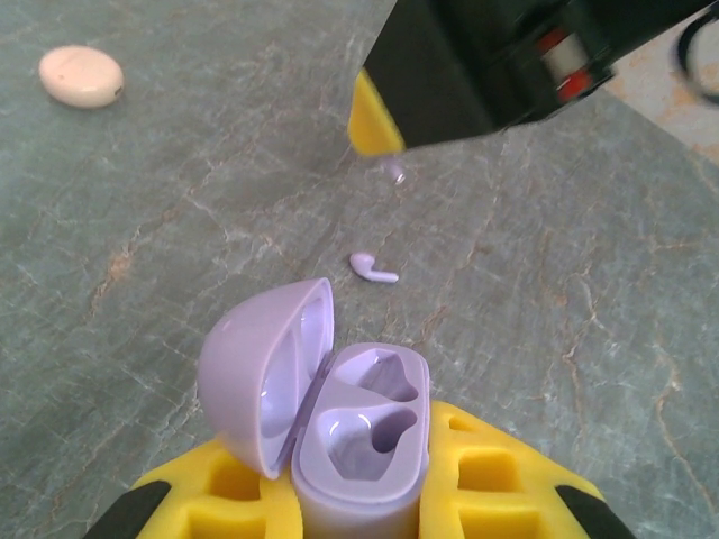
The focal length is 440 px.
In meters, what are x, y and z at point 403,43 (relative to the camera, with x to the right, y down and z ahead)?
(0.018, -0.081, 0.156)

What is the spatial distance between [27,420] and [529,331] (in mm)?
278

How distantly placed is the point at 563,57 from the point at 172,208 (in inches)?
8.95

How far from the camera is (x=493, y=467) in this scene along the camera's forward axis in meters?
0.07

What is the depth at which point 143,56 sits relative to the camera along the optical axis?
345 mm

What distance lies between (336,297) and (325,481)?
208mm

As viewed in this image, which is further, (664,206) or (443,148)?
(664,206)

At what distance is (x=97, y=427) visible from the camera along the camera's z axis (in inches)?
7.72

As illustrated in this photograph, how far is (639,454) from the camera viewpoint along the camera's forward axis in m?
0.26

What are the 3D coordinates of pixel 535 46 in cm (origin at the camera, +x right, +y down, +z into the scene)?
(5.3, -6.6, 12.9)

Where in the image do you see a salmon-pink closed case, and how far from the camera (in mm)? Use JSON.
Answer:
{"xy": [81, 76], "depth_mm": 288}

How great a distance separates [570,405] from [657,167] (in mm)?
326

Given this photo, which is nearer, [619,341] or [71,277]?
[71,277]

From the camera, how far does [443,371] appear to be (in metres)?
0.26

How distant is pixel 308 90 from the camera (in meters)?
0.38

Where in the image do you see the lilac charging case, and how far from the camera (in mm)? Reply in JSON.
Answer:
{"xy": [362, 440], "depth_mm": 72}

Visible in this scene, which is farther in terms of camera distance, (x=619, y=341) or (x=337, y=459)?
(x=619, y=341)

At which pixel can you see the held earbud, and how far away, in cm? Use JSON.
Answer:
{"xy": [393, 171], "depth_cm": 34.5}

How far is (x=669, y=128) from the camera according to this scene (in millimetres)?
553

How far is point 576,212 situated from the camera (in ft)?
1.24
